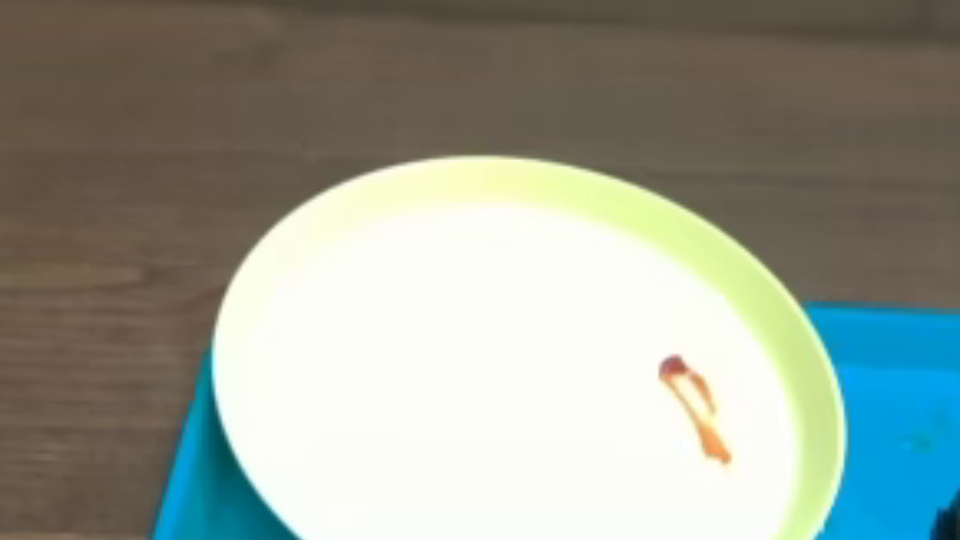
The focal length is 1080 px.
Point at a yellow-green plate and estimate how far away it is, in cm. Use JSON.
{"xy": [468, 303], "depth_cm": 36.1}
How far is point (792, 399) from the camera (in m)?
0.324
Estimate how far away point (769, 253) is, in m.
0.427
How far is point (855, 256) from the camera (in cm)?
42.9
